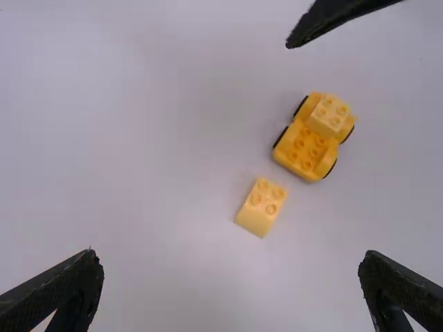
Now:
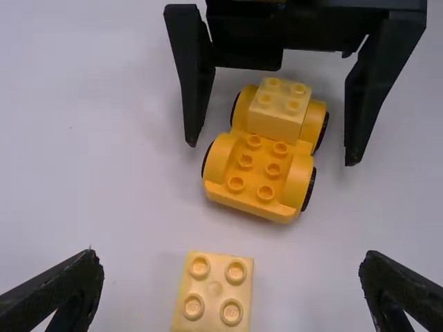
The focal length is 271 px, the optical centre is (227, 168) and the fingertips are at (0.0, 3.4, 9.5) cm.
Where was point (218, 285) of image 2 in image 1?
[269, 195]
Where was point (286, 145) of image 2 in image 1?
[324, 140]
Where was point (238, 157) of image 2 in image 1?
[297, 141]
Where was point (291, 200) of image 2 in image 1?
[318, 172]
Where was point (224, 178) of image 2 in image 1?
[288, 152]
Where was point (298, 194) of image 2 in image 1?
[324, 171]
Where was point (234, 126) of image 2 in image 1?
[297, 118]
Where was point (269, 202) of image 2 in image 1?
[307, 170]
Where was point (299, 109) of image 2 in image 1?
[339, 124]
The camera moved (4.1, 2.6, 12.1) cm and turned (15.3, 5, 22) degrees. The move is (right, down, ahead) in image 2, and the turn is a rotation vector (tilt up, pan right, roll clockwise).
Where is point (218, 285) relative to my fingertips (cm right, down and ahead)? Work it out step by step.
Same point in image 1: (269, 195)
Lens distortion: small
Without the rotation = (269, 195) rotated by (-15.3, -5, -22) degrees = (269, 255)
Shift in x = 269 − 218 = 51 px
Pixels from centre = 269 − 227 = 42 px
Depth = (focal length × move right − pixels from centre × move ahead) ÷ shift = (271 × 4.1 − 42 × 12.1) ÷ 51 = (1111.1 − 508.2) ÷ 51 = 602.9 ÷ 51 = 11.8 cm
Right of the camera = (x − centre x) × depth ÷ focal length = (218 − 227) × 11.8 ÷ 271 = -0.4 cm
Down from the camera = (y − centre y) × depth ÷ focal length = (285 − 168) × 11.8 ÷ 271 = 5.1 cm
Offset = (right, down, depth) − fingertips = (-0.4, 5.1, 11.8) − (0.0, 3.4, 9.5) = (-0.4, 1.7, 2.3) cm
Would the fingertips close on that exact spot? no
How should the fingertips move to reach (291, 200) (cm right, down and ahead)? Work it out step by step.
Same point in image 1: (318, 172)
Lens distortion: small, but the parallax is too slight for a reliable depth
Depth by eye ≈ 14.0 cm
Right of the camera = (x − centre x) × depth ÷ focal length = (291 − 227) × 14.0 ÷ 271 = 3.3 cm
Down from the camera = (y − centre y) × depth ÷ focal length = (200 − 168) × 14.0 ÷ 271 = 1.7 cm
Offset = (right, down, depth) − fingertips = (3.3, 1.7, 14.0) − (0.0, 3.4, 9.5) = (3.3, -1.7, 4.5) cm
Would the fingertips close on that exact spot? no
